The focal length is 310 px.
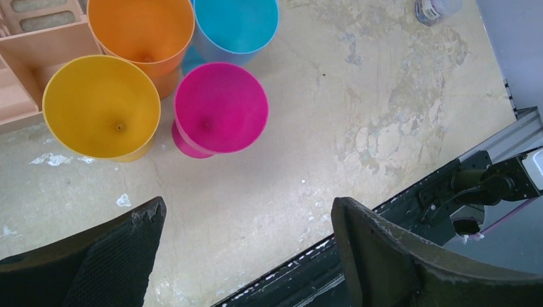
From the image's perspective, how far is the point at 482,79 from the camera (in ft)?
2.07

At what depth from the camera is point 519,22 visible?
0.63 m

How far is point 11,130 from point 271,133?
0.32 meters

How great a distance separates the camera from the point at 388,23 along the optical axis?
0.55 meters

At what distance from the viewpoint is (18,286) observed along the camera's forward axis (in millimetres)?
62

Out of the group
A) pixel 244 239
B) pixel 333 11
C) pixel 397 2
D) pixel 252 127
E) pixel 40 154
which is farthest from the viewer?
pixel 397 2

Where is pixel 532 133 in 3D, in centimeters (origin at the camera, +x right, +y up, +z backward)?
(57.7, 4.4, -66.9)

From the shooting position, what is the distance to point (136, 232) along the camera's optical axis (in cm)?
11.5

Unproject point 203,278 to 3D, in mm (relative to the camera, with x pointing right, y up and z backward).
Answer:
(-93, -170, -416)

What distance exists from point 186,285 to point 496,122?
67.5 centimetres

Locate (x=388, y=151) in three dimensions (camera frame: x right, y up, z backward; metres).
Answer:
(0.204, 0.004, -0.535)

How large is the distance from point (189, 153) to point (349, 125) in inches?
10.42

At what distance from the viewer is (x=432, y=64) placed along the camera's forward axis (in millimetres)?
585

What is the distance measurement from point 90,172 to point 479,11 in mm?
792

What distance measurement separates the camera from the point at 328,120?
0.50m

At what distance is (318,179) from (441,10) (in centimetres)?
38.0

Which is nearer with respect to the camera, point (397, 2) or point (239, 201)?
point (239, 201)

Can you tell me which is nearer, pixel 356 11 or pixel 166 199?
pixel 166 199

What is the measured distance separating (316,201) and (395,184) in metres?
0.16

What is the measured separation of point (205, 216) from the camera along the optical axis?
16.60 inches

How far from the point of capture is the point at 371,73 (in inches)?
21.00

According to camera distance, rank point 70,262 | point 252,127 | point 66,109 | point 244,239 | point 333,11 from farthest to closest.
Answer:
point 333,11 → point 244,239 → point 252,127 → point 66,109 → point 70,262

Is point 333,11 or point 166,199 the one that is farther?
point 333,11
